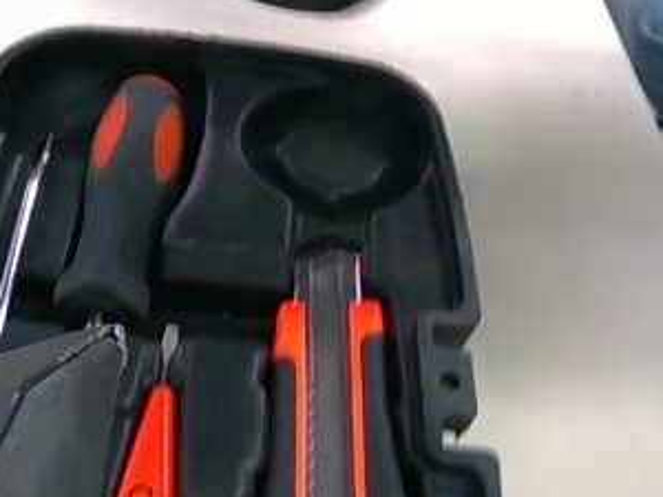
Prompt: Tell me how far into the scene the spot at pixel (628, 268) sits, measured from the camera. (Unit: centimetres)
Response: 28.1 centimetres

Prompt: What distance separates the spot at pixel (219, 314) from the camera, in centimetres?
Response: 23.9 centimetres

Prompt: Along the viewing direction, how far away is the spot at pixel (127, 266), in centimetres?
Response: 22.7 centimetres

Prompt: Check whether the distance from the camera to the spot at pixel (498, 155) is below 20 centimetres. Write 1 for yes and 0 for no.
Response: 0

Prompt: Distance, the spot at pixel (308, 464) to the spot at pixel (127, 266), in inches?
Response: 2.8 inches

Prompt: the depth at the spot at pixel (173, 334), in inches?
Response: 8.7 inches

